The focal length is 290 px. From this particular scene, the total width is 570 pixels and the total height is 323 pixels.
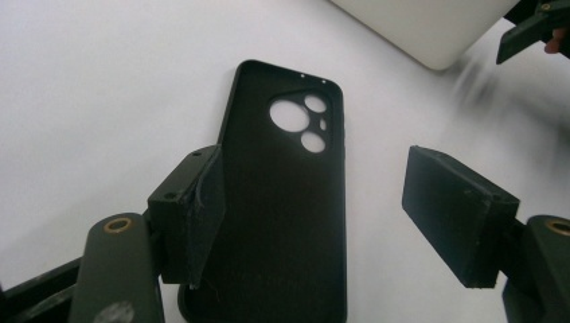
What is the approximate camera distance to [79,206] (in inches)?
5.43

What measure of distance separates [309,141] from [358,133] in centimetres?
4.2

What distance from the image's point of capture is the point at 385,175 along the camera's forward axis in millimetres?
202

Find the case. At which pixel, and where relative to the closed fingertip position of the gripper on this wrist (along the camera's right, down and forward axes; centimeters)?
[289, 202], offset (-0.7, 2.1, 5.6)

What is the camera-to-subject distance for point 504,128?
0.274m

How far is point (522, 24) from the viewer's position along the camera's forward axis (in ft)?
0.772

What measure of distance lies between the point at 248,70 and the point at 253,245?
4.96 inches

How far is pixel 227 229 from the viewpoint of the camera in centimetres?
15.0

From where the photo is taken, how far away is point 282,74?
21.9cm

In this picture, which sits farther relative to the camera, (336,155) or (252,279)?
(336,155)

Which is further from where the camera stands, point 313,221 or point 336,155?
point 336,155

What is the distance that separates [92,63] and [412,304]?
238 millimetres

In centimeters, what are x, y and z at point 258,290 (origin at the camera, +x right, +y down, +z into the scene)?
(-1.3, 6.1, 14.0)

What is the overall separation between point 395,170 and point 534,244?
15.0cm

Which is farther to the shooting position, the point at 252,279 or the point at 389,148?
the point at 389,148

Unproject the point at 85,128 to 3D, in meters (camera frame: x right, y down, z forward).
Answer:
(-0.110, -0.018, 0.159)

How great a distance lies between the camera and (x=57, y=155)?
0.148 m

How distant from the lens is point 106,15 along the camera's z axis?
0.207 meters
